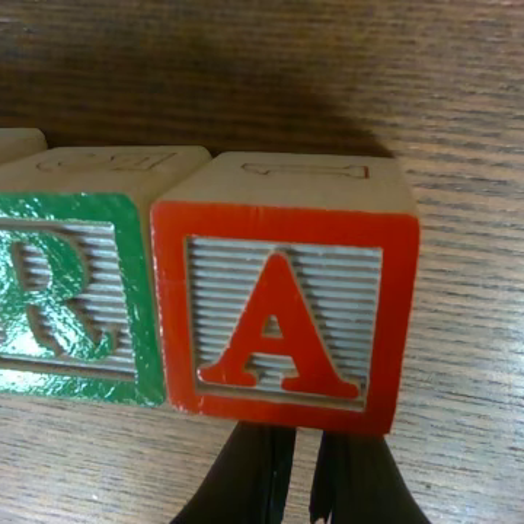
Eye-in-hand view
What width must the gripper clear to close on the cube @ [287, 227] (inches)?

1.2 in

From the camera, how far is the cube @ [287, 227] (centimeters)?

I'd estimate 5.3 cm.

